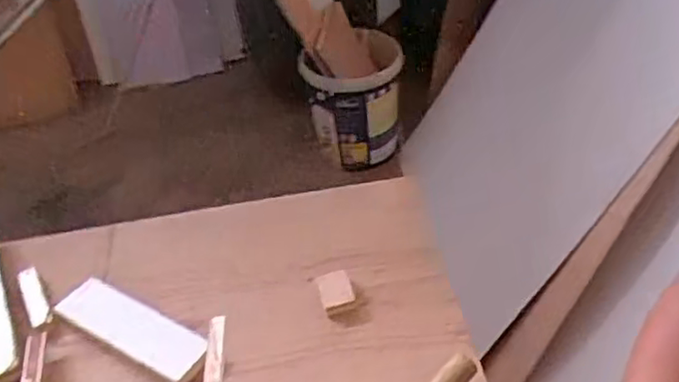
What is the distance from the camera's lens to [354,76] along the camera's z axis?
193.3 centimetres

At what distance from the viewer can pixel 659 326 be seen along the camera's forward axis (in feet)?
1.427

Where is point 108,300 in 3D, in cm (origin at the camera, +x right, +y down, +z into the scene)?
(-27.5, 13.0, 82.8)

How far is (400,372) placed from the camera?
75.4 cm

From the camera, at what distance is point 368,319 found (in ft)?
2.591

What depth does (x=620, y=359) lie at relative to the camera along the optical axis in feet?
4.244

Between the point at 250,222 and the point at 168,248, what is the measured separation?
0.366 feet

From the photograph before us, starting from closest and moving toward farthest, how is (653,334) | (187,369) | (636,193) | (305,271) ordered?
(653,334) < (187,369) < (305,271) < (636,193)

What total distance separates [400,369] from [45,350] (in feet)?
1.334

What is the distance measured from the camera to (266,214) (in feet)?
3.086

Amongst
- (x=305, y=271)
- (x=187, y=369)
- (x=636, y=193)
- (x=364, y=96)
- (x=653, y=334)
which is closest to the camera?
(x=653, y=334)

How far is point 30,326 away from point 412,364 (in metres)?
0.447

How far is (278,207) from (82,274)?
0.263m

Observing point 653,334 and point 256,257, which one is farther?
point 256,257

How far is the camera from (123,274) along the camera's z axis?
0.867 m

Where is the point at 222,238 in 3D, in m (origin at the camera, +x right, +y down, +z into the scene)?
(-0.154, 0.063, 0.906)

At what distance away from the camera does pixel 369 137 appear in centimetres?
210.7

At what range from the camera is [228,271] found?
0.859 meters

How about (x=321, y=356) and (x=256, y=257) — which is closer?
(x=321, y=356)

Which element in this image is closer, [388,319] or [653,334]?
[653,334]

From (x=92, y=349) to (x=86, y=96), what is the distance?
148.2 cm

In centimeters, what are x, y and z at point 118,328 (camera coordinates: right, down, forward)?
(-25.6, 15.9, 80.5)

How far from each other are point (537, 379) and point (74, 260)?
0.931 meters
